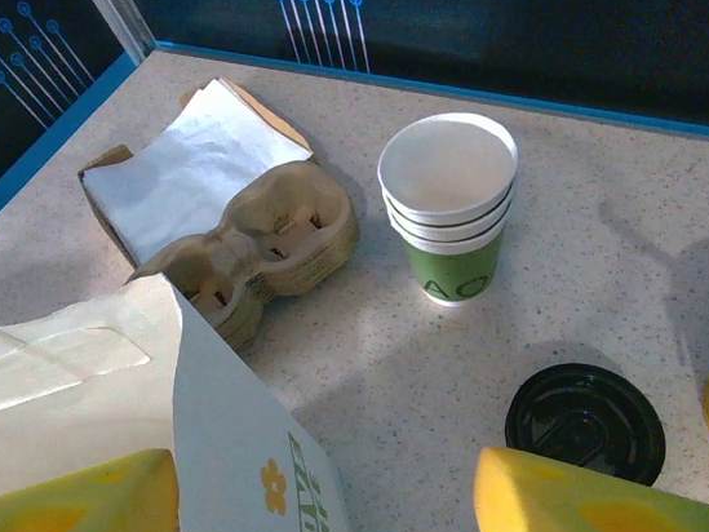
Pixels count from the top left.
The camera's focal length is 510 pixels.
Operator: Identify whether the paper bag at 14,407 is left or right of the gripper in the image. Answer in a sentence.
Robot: The paper bag at 14,407 is positioned to the gripper's left.
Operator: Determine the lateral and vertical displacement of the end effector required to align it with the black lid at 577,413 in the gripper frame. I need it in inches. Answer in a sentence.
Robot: To line the gripper up with the black lid at 577,413 in its own frame, it should move 6.8 in right and 6.0 in down.
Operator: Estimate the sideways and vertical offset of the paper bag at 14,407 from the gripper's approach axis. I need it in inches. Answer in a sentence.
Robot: In gripper coordinates, pointing the fingers straight at the paper bag at 14,407 calls for a shift of 5.6 in left and 3.1 in down.
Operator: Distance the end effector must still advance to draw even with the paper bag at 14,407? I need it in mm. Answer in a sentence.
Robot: Along where the gripper points, the separation between its tips and the paper bag at 14,407 is 114 mm.
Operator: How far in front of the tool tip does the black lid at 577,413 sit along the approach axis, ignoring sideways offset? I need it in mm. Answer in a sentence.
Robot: Projected onto the approach axis, the distance from the fingertips to the black lid at 577,413 comes to 195 mm.
